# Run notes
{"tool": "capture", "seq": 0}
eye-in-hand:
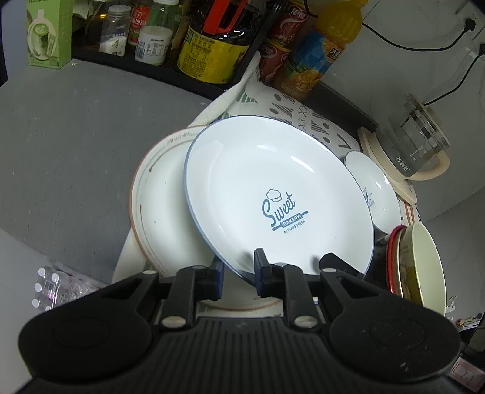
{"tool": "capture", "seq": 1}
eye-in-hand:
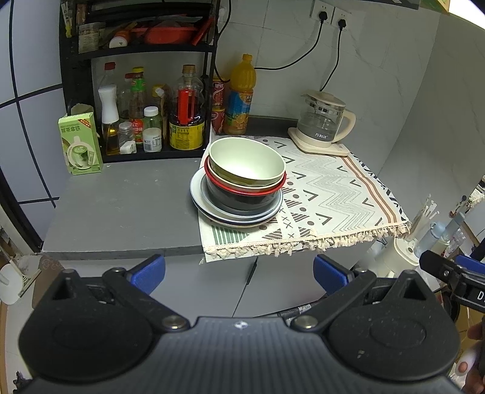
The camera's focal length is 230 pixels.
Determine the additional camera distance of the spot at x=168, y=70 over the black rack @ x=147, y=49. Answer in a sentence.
How much farther the spot at x=168, y=70 is than the black rack @ x=147, y=49 from the camera: 195 millimeters.
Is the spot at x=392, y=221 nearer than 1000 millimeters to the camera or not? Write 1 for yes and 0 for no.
1
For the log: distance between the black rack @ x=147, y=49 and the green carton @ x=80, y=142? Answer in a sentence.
The straight-line distance between the black rack @ x=147, y=49 and the green carton @ x=80, y=142 is 286 millimeters.
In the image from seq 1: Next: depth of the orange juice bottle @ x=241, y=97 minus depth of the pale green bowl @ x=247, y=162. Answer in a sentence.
The extra depth of the orange juice bottle @ x=241, y=97 over the pale green bowl @ x=247, y=162 is 169 millimeters.
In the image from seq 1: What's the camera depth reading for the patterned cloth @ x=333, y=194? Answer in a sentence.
Relative to the camera, the patterned cloth @ x=333, y=194 sits at a depth of 615 millimeters.
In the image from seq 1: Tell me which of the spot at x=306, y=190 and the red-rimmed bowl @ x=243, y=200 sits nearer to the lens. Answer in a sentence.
Of the red-rimmed bowl @ x=243, y=200 and the spot at x=306, y=190, the one nearer the lens is the red-rimmed bowl @ x=243, y=200.
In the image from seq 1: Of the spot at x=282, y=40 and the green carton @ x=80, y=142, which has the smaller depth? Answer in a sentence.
Looking at the spot at x=282, y=40 and the green carton @ x=80, y=142, the camera sits closer to the green carton @ x=80, y=142.
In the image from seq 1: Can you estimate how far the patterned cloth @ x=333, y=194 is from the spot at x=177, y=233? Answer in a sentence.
The distance of the spot at x=177, y=233 from the patterned cloth @ x=333, y=194 is about 442 millimeters.
